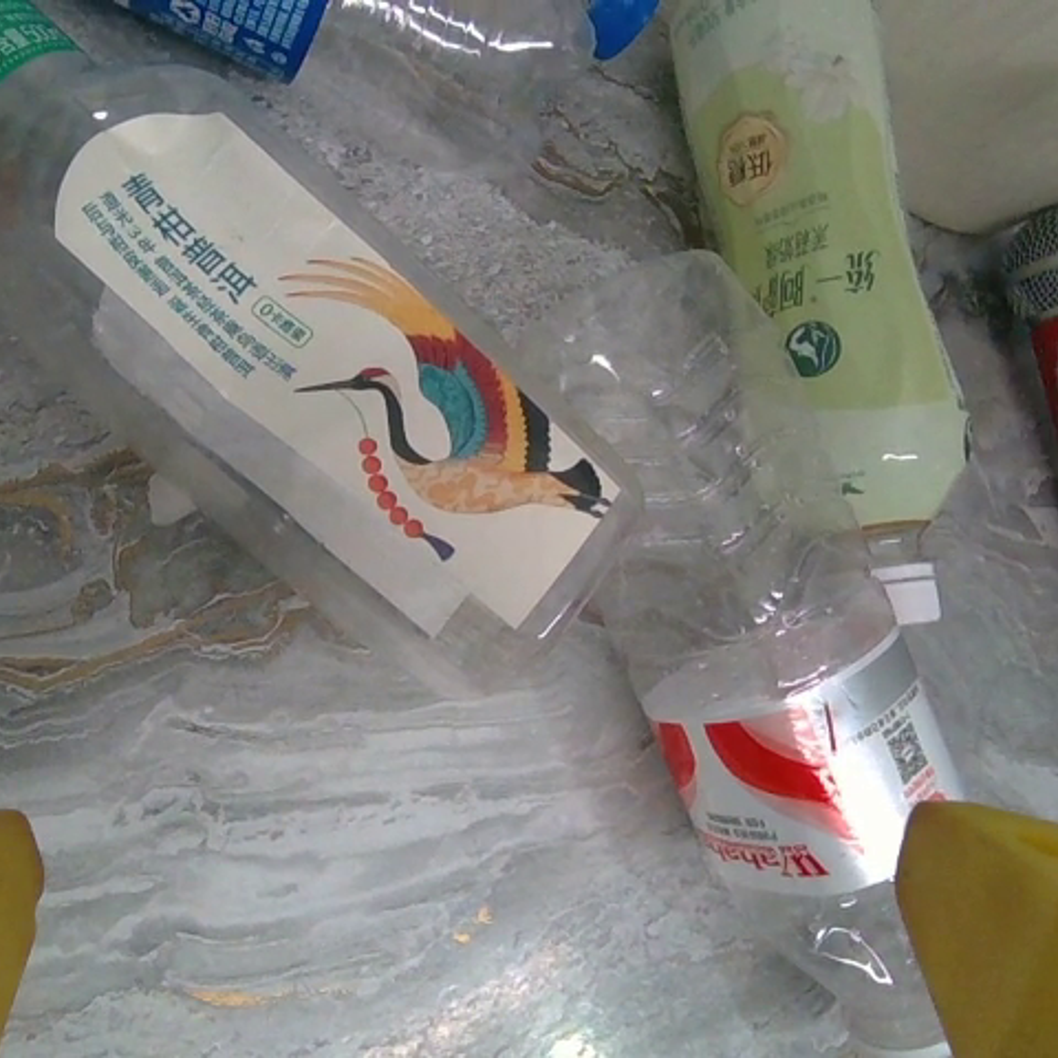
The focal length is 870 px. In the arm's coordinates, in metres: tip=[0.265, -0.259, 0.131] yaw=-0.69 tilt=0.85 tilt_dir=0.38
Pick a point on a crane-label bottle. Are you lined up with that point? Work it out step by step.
Crane-label bottle: pixel (331, 397)
Where the gripper would land if lowered straight down: (216, 813)
Offset right in the picture: about 0.001 m
Offset up in the picture: about 0.075 m
Picture right, in the arm's axes = (cos(yaw), sin(yaw)) = (cos(-0.69), sin(-0.69)) = (0.771, -0.637)
Picture up, in the arm's axes = (-sin(yaw), cos(yaw)) = (0.637, 0.771)
Move = offset right * picture right + offset up * picture up = 0.001 * (0.771, -0.637) + 0.075 * (0.637, 0.771) = (0.049, 0.057) m
New position = tip + move = (0.265, -0.259) + (0.049, 0.057) = (0.314, -0.202) m
Distance to move = sqrt(0.049^2 + 0.057^2) = 0.075 m
Lined up (within 0.02 m)? 0.075 >= 0.02, so no
